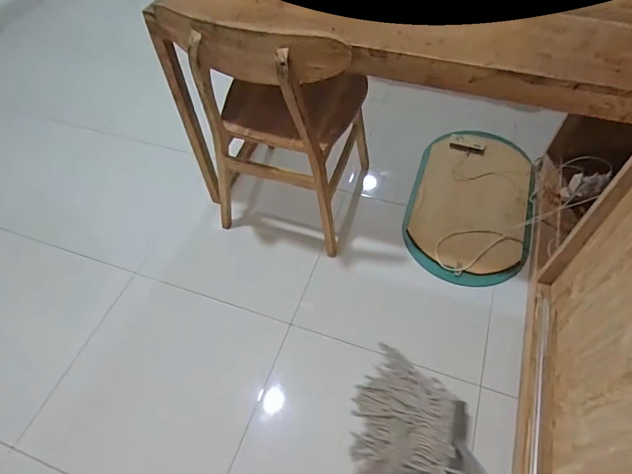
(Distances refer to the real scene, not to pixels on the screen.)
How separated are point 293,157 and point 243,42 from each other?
2.639ft

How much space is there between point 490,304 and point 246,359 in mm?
839

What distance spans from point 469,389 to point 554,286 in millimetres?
397

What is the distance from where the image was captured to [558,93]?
0.87 m

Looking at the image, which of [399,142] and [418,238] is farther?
[399,142]

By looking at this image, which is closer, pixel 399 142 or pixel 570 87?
pixel 570 87

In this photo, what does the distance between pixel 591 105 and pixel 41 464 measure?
177.6 centimetres

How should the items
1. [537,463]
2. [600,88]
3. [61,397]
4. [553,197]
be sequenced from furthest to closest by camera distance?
[553,197] → [61,397] → [537,463] → [600,88]

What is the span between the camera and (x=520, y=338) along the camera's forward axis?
1.30 metres

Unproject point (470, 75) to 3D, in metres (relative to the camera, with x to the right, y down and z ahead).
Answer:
(0.331, -0.347, 0.893)

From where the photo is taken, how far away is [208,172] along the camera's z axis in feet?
4.99

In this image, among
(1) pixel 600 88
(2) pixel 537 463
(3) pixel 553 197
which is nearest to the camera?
(1) pixel 600 88

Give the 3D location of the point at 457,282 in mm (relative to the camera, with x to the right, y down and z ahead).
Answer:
(484, 155, 1423)

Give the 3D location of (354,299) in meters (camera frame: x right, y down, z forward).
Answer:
(0.137, 0.221, 1.469)

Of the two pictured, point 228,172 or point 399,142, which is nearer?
point 228,172

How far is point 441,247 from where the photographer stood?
1497mm

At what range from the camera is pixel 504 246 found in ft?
4.77

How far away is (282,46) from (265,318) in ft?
2.83

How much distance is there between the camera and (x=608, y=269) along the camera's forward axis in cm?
91.7

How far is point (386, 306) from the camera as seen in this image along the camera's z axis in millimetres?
1452

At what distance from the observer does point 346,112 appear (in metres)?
1.34

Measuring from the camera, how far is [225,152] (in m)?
1.30

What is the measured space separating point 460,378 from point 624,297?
21.69 inches
